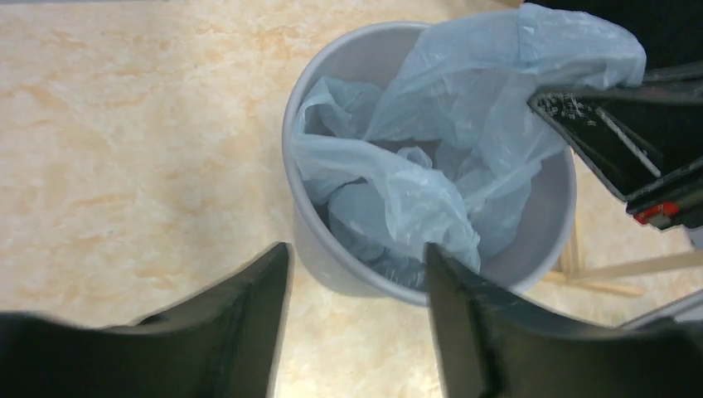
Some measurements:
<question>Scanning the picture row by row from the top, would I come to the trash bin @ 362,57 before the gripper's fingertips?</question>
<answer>Yes.</answer>
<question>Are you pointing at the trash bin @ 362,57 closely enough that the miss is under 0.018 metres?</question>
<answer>no</answer>
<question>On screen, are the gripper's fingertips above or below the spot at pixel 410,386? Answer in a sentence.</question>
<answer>In the frame, the gripper's fingertips are above the spot at pixel 410,386.</answer>
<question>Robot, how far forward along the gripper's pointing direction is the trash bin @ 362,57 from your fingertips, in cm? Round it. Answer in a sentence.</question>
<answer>Projected onto the approach axis, the distance from the fingertips to the trash bin @ 362,57 comes to 22 centimetres.</answer>
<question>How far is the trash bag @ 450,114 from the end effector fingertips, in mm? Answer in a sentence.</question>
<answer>From the end effector fingertips to the trash bag @ 450,114 it is 166 millimetres.</answer>
